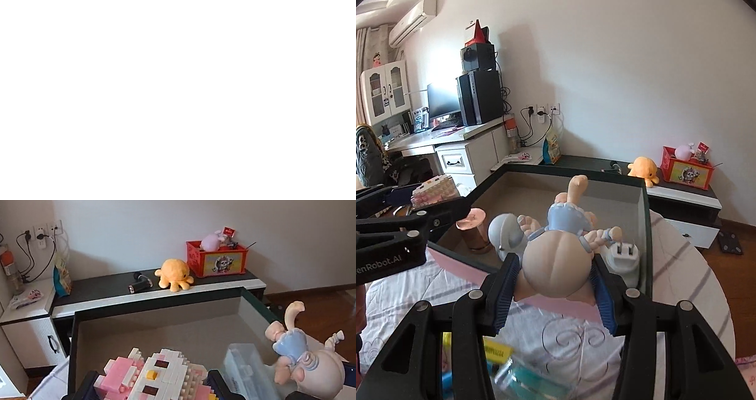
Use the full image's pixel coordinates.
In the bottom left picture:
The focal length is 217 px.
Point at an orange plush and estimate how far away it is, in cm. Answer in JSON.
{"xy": [174, 274], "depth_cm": 106.8}
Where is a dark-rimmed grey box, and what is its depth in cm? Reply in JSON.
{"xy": [156, 305], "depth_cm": 33.0}
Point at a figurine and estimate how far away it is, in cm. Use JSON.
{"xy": [290, 348], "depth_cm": 13.6}
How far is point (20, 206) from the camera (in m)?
0.935
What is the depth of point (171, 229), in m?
1.224
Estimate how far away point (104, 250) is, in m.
1.209
